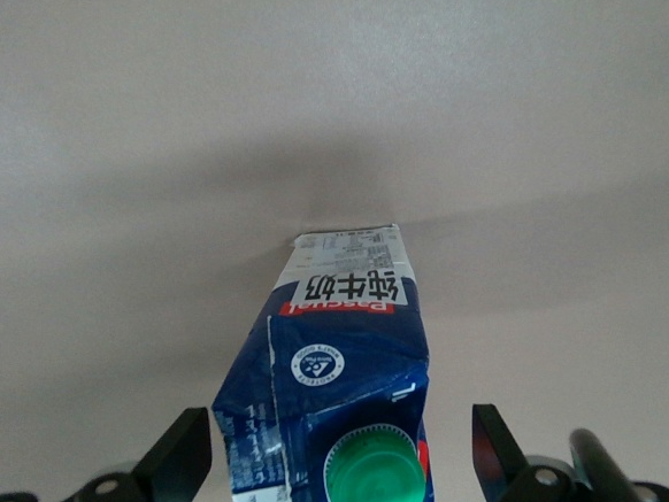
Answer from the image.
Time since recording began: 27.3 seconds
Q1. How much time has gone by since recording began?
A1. 27.3 seconds have gone by since recording began.

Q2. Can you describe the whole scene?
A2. A dark blue and white carton with a green screw cap is seen against a plain, pale grey surface. Two black gripper fingers come in from the lower left and lower right, and soft shadows fall on the surface around the carton.

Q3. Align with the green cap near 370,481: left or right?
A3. right

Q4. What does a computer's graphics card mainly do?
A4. It processes and produces the images shown on the screen.

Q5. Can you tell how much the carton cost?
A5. No, the photo can't show that.

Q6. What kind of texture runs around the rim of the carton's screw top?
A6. Small ridges

